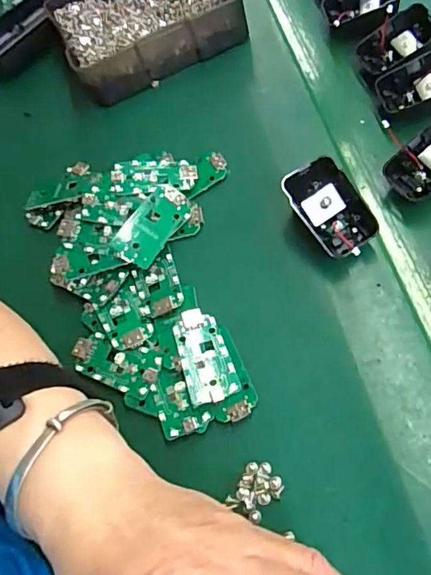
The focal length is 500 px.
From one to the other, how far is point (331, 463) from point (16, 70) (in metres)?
0.466

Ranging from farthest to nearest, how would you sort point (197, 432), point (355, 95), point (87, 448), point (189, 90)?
point (189, 90) > point (355, 95) > point (197, 432) > point (87, 448)

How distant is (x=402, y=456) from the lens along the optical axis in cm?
29.1

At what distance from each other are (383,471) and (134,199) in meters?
0.262

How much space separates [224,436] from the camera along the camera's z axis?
0.323 metres

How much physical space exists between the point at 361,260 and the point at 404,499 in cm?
16.0

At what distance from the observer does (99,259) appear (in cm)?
38.7

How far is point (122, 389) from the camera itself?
0.348 metres

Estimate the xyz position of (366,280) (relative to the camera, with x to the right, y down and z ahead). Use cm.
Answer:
(10.9, -0.6, 34.5)

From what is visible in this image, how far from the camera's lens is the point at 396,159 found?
1.182ft

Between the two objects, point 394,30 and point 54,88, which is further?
point 54,88

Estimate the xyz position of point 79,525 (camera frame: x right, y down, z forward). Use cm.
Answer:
(-5.3, 9.7, 22.1)

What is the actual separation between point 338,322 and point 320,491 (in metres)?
0.106

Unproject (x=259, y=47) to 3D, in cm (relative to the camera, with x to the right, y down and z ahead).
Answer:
(4.3, -22.7, 46.2)

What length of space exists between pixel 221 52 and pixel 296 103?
96 millimetres

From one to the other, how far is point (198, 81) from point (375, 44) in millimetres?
167

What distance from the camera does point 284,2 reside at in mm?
504

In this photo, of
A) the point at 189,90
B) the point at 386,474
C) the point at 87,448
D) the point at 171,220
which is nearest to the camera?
the point at 87,448

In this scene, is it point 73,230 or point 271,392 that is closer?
point 271,392

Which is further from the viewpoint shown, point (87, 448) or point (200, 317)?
point (200, 317)

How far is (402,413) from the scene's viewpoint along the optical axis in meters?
0.301

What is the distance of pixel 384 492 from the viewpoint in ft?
0.943

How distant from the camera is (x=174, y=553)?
0.200 m
